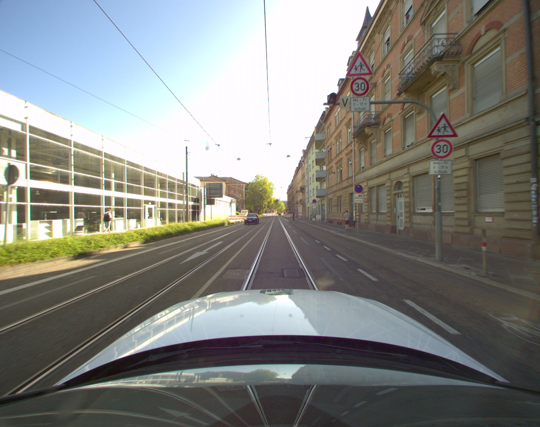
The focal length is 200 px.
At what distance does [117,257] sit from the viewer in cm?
714

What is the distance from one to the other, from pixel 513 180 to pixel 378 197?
28.9 feet

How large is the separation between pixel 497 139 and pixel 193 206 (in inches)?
1315

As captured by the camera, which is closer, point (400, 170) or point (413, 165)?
point (413, 165)

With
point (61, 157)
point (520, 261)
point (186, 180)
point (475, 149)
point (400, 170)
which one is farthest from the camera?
point (186, 180)

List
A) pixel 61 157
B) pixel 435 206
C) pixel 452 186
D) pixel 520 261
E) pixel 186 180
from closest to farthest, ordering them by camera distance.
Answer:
pixel 520 261 < pixel 452 186 < pixel 435 206 < pixel 61 157 < pixel 186 180

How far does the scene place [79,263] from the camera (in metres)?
6.36

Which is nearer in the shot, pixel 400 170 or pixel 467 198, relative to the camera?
pixel 467 198

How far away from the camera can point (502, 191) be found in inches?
262

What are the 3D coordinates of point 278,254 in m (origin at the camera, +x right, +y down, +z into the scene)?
(0.17, 1.54, 7.51)

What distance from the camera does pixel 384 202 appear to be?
14.5 metres

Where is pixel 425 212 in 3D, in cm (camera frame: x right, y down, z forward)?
(764, 4, 1015)

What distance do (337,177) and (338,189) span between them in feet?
4.90

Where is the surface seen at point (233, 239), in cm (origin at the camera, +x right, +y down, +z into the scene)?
(-242, 157, 1198)

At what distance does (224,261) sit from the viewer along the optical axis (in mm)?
6232

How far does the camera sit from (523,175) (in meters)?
6.07

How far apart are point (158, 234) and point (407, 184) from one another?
1509 cm

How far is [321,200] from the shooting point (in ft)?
110

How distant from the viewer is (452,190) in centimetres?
884

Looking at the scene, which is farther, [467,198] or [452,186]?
[452,186]

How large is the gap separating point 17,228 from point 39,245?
687 centimetres

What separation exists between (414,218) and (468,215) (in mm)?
3275

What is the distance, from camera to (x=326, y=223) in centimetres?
2718
